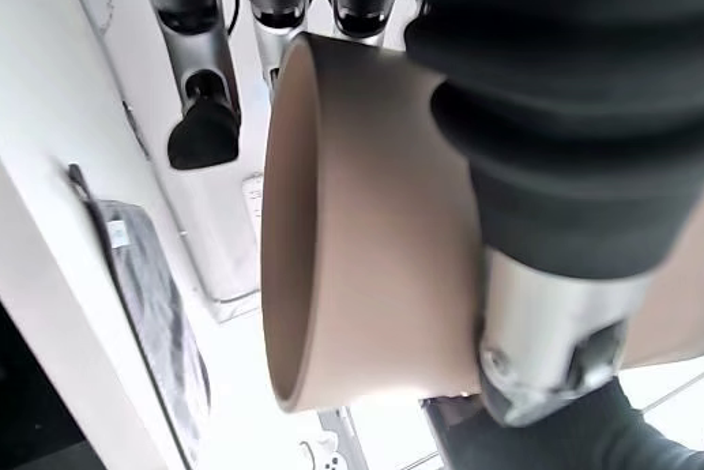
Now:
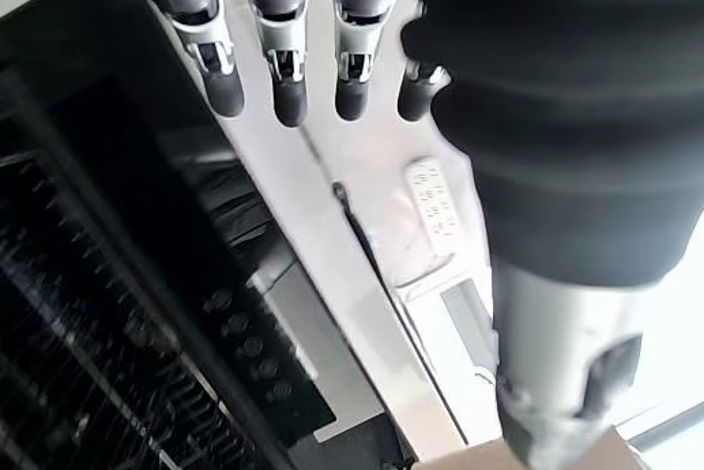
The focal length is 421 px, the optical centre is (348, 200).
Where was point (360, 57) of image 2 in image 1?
moved
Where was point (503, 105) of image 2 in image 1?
on the gripper
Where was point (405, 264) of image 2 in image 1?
[234, 277]
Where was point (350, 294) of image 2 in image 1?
[29, 285]
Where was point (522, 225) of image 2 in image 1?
on the gripper
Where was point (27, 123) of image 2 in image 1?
out of view
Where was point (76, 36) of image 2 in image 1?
out of view
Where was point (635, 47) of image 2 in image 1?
on the gripper
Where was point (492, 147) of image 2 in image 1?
on the gripper
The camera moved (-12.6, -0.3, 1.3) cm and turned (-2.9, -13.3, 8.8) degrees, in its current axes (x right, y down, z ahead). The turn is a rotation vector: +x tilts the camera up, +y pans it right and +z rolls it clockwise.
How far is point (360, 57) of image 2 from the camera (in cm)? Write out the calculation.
Match in image 1: it moved, so can't triangulate
Depth ≈ 13.8 cm
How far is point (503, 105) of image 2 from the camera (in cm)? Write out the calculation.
Match in image 1: it moves with the camera, so can't triangulate
Depth ≈ 5.5 cm
